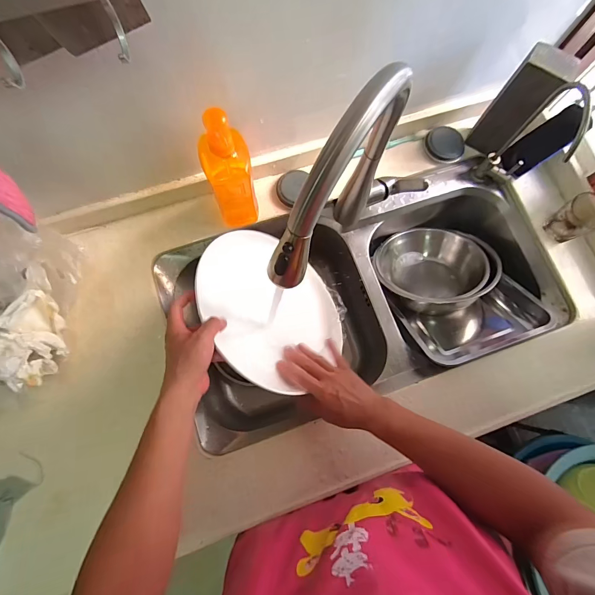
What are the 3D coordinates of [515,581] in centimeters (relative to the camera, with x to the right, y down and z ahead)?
(15.7, 20.4, 24.4)

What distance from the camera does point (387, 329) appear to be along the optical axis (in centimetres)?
67.9

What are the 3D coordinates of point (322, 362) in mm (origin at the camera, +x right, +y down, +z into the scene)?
(40, 106, 560)

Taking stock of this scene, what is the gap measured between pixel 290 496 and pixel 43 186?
0.656 meters

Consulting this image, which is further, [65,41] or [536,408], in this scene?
[536,408]

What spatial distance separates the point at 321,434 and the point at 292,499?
11.7 centimetres

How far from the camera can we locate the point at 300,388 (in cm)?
52.5

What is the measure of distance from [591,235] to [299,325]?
1.984ft

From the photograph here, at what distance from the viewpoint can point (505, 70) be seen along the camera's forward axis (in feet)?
2.201

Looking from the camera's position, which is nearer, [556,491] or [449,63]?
[556,491]

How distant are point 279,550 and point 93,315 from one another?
0.500 metres

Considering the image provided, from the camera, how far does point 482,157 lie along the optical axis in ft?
2.322

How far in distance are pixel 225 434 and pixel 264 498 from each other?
4.89 inches

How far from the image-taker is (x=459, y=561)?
0.909 ft

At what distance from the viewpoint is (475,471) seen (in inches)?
16.54

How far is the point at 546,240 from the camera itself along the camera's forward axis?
69.2cm

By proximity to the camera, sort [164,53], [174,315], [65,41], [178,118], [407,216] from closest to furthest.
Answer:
[65,41] < [174,315] < [164,53] < [178,118] < [407,216]

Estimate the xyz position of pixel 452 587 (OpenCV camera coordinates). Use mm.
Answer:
(112, 209, 246)

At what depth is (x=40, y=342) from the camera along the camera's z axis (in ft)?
1.807

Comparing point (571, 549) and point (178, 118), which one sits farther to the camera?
point (178, 118)

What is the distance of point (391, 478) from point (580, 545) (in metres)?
0.235

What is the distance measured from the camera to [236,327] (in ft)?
1.775

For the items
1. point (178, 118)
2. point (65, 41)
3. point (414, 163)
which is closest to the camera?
point (65, 41)
